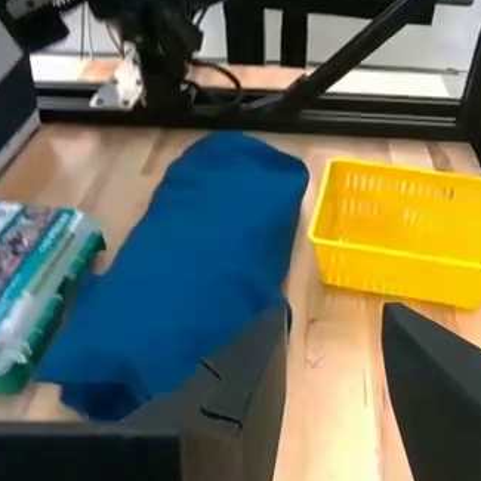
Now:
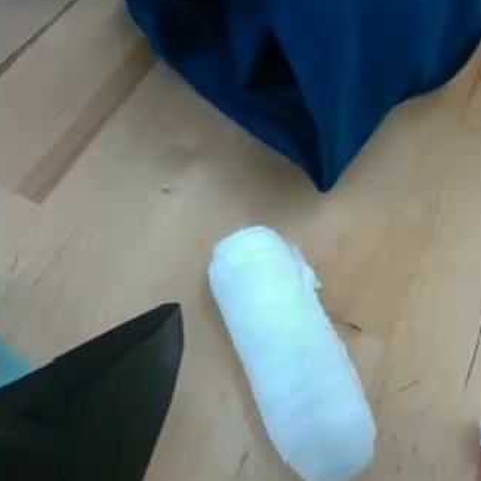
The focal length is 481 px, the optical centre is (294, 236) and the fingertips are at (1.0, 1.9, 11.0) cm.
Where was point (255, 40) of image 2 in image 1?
[145, 395]
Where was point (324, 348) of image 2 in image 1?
out of view
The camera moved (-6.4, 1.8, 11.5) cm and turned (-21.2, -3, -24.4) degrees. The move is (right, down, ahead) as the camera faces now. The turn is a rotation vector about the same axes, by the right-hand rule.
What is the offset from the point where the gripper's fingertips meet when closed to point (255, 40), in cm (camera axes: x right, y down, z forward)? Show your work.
In image 1: (145, 395)
Lens distortion: small
Corrected for the turn = (145, 395) rotated by (21.2, 3, 24.4) degrees = (162, 149)
Shift in y = 149 - 40 = 109 px
Pixels from centre = 149 - 236 = -87 px
Depth = (focal length × move down - pixels from centre × move ahead) / shift = (481 × 1.8 - (-87) × 11.5) / 109 = (865.8 - (-1000.5)) / 109 = 1866.3 / 109 = 17.1 cm
Right of the camera = (x - centre x) × depth / focal length = (255 - 294) × 17.1 / 481 = -1.4 cm
Down from the camera = (y - centre y) × depth / focal length = (40 - 236) × 17.1 / 481 = -7.0 cm
From the fingertips = (right, down, depth) - fingertips = (-1.4, -7.0, 17.1) - (1.0, 1.9, 11.0) = (-2.4, -8.9, 6.1) cm
Is that point where the fingertips would close? no
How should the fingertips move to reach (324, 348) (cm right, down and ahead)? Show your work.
In image 1: out of view, so can't triangulate
Depth ≈ 14.4 cm
Right of the camera = (x - centre x) × depth / focal length = (324 - 294) × 14.4 / 481 = 0.9 cm
Down from the camera = (y - centre y) × depth / focal length = (348 - 236) × 14.4 / 481 = 3.4 cm
From the fingertips = (right, down, depth) - fingertips = (0.9, 3.4, 14.4) - (1.0, 1.9, 11.0) = (-0.1, 1.5, 3.4) cm
Is that point where the fingertips would close? no
